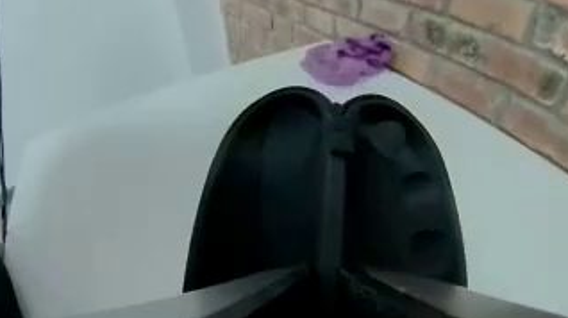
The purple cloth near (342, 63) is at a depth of 42.5 cm.
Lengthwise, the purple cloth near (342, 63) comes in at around 14.9 cm.
